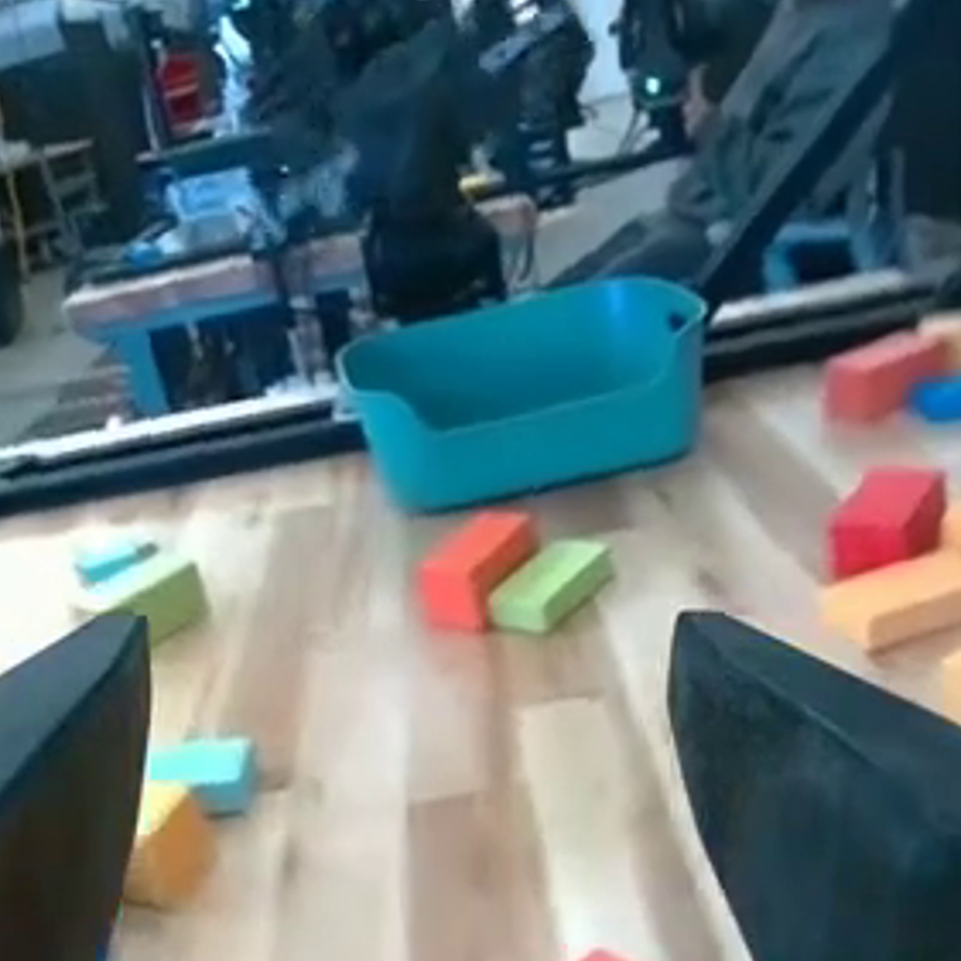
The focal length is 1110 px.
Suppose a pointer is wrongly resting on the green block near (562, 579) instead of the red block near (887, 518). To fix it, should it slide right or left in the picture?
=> right
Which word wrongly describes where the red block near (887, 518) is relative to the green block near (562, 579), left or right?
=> left
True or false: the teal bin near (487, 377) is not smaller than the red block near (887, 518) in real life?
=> true
